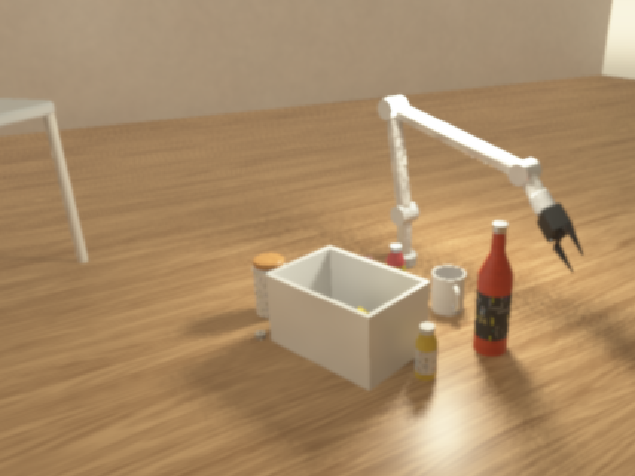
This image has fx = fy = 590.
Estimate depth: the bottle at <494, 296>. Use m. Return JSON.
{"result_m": 1.2}
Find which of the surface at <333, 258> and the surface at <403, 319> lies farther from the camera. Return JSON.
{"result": "surface at <333, 258>"}
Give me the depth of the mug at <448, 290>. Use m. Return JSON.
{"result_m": 1.4}
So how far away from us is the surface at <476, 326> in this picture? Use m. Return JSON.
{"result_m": 1.3}
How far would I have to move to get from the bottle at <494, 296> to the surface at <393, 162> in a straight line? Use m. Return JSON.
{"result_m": 0.6}
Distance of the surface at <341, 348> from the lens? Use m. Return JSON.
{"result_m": 1.2}
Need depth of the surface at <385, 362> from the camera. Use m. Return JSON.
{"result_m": 1.2}
